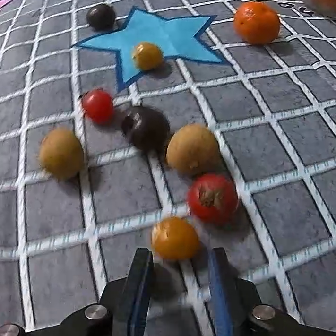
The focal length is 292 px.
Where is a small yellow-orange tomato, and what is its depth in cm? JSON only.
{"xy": [175, 238], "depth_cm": 11.8}
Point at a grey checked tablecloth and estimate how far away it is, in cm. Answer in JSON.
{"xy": [319, 142], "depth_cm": 16.5}
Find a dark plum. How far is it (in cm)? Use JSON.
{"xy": [145, 127], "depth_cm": 14.8}
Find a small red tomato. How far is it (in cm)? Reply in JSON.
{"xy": [97, 105], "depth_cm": 16.5}
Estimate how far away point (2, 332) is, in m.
0.064
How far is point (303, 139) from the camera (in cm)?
16.7
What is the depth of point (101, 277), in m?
0.126
